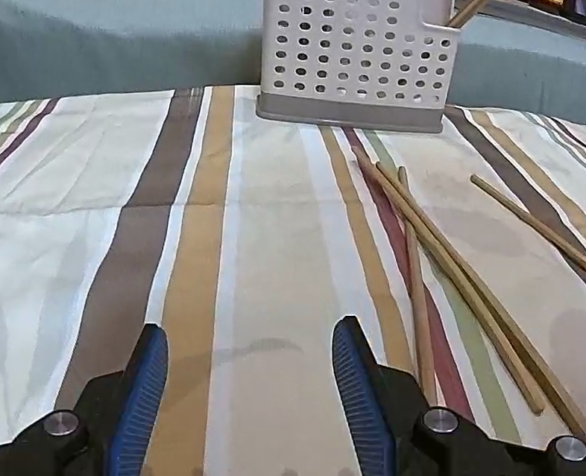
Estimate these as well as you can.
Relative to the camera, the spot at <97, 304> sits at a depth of 21 centimeters.
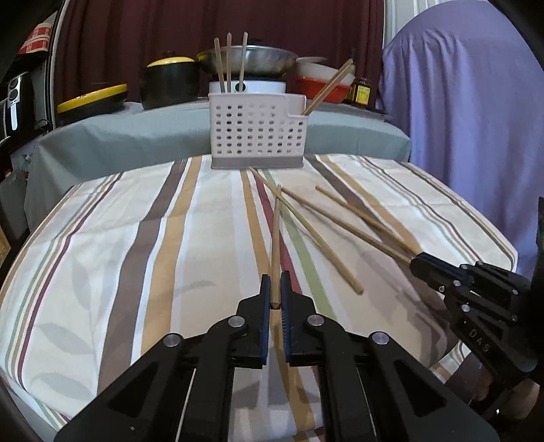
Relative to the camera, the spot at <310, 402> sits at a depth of 10 centimeters.
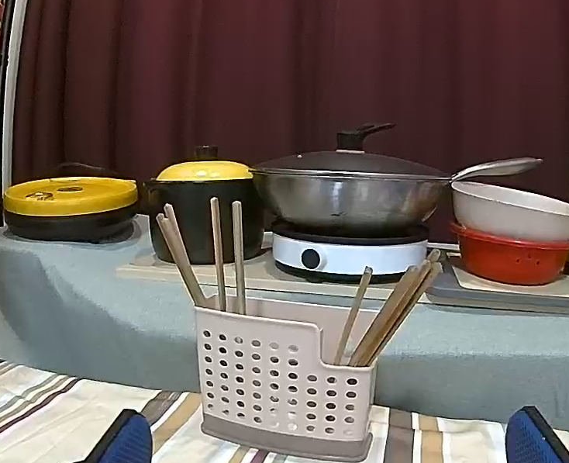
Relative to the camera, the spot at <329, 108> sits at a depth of 112 centimeters.
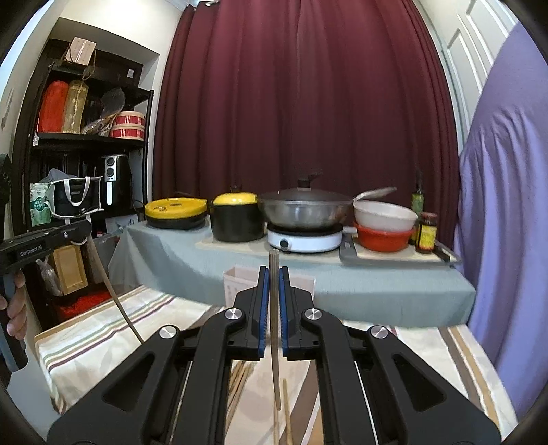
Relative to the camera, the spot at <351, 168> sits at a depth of 96 centimeters.
